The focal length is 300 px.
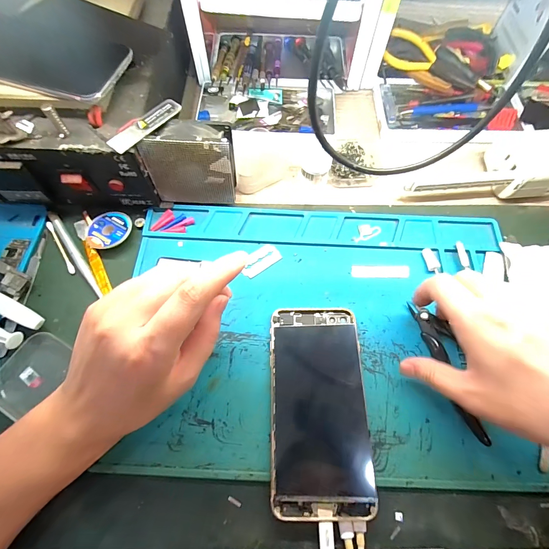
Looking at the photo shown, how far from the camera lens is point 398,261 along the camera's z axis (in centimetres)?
30.2

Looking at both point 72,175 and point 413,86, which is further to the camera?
point 413,86

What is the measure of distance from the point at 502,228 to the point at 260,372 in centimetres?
29.6

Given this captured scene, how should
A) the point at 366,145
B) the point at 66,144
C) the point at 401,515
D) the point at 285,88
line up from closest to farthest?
the point at 401,515
the point at 66,144
the point at 366,145
the point at 285,88

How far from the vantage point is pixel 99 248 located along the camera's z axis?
294mm

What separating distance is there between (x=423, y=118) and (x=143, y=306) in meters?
0.415

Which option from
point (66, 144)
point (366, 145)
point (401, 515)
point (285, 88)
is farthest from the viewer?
point (285, 88)

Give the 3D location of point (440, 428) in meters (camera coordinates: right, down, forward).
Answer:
(0.136, 0.126, 0.244)

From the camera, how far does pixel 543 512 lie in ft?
0.730

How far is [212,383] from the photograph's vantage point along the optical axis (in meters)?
0.254

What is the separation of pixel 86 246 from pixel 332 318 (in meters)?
0.254

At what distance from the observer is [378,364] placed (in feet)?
0.862

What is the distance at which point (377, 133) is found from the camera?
0.374 m

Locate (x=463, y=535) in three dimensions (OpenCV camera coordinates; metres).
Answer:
(0.138, 0.190, 0.216)

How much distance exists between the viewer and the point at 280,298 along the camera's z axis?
0.939ft

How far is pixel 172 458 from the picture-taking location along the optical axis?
231 millimetres

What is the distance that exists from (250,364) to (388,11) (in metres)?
0.406

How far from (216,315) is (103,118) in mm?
201

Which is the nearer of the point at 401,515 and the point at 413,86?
the point at 401,515

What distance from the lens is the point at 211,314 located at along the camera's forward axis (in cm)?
20.4

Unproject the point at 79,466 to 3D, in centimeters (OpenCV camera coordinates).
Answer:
(-12.5, 12.3, 19.0)

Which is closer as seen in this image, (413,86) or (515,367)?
(515,367)

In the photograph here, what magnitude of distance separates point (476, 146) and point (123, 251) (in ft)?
1.386
